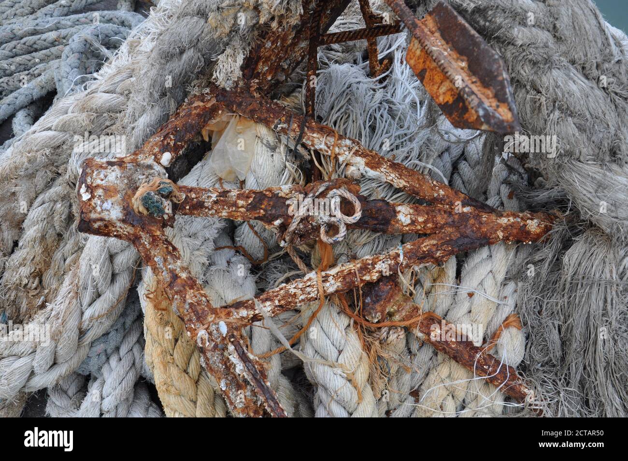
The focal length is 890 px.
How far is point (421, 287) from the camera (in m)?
1.415
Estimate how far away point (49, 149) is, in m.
1.660
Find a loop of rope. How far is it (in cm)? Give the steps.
Pixel: (339, 217)
Edge pixels: (326, 243), (351, 193)
Size in pixels = √((351 − 326)² + (243 − 193)²) = 56 px
True size ≈ 8.2 cm
Depth = focal length × true size ÷ size in pixels = 890 × 8.2 ÷ 56 = 130.3 cm
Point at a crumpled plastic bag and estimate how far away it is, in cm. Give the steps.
Pixel: (234, 148)
Edge pixels: (225, 180), (242, 117)
Size in pixels = √((242 − 225)² + (180 − 117)²) = 65 px
True size ≈ 10.5 cm
Depth = focal length × true size ÷ size in pixels = 890 × 10.5 ÷ 65 = 143.8 cm
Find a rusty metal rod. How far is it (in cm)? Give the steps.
Pixel: (370, 214)
Edge pixels: (173, 204), (549, 226)
Size in pixels = √((549 − 173)² + (226 − 204)²) = 377 px
True size ≈ 57.3 cm
Depth = focal length × true size ÷ size in pixels = 890 × 57.3 ÷ 377 = 135.3 cm
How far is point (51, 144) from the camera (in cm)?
166.2
